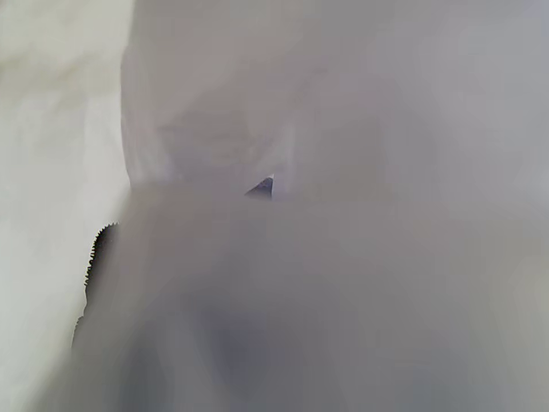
The distance separating the surface at (87,23) and the surface at (78,214) is roughly 0.196 metres.
As the crow flies, the surface at (106,189) to the surface at (70,51) is 0.140 metres.
Looking through the camera, the surface at (32,132) is about 0.291 metres away.
From where the picture was taken, the surface at (31,391) is about 0.295 metres away.
The picture puts the surface at (87,23) at a depth of 0.318 metres.
